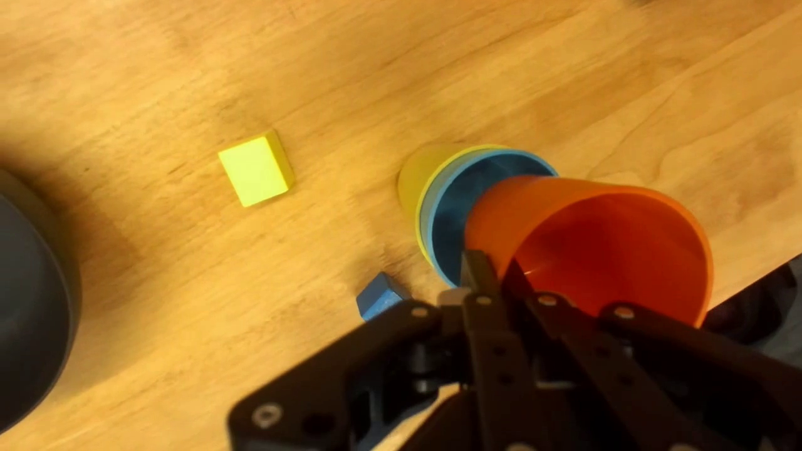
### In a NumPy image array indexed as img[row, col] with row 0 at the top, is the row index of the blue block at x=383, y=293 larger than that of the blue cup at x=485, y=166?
yes

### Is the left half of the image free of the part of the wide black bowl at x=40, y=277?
no

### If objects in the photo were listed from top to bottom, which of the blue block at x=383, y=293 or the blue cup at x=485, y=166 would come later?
the blue block

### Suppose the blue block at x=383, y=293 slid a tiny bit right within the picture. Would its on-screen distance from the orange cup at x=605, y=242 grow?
no

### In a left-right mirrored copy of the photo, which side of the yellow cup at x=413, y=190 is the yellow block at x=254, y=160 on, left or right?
right

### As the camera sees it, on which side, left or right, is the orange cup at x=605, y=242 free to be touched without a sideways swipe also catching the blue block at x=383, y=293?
right

